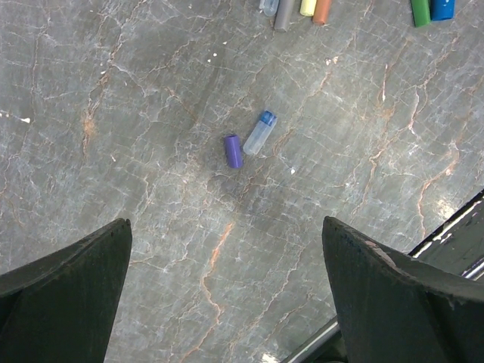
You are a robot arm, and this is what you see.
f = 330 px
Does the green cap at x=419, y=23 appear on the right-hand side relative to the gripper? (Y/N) Y
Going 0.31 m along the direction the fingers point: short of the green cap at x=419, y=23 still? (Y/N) N
